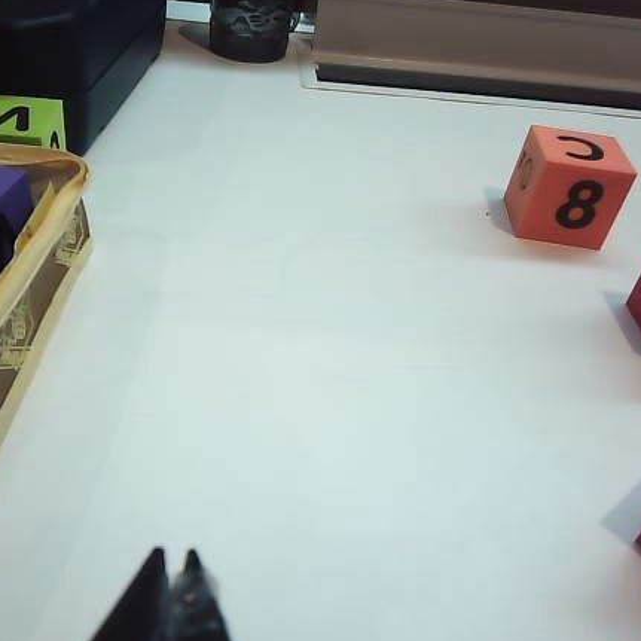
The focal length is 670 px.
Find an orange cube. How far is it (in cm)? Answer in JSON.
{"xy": [571, 180], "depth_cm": 38.0}
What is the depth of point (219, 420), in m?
0.273
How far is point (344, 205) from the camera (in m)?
0.421
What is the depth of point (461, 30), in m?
0.641
